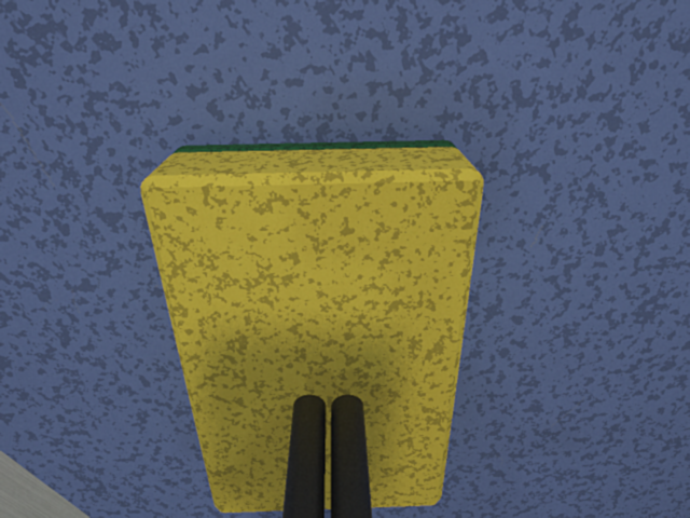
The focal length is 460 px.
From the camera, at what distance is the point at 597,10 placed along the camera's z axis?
109 mm

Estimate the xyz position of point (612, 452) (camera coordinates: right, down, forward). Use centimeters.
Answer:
(10.6, 7.6, 18.3)

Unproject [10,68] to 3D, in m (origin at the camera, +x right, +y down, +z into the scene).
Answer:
(-0.080, -0.045, 0.111)

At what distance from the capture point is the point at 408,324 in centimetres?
11.6

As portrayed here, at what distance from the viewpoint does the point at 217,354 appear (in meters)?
0.119

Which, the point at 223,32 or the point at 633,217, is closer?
the point at 223,32

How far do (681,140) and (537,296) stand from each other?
57 mm

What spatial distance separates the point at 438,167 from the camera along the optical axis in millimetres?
100

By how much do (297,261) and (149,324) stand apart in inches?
2.68

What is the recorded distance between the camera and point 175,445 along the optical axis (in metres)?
0.174

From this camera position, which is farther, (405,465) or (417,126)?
(405,465)

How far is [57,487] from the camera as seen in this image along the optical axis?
0.601 feet

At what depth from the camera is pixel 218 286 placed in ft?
0.359

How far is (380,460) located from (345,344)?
45mm

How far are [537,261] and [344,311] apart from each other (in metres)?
0.065

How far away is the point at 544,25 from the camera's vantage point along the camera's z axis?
0.360 ft

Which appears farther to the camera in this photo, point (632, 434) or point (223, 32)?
point (632, 434)
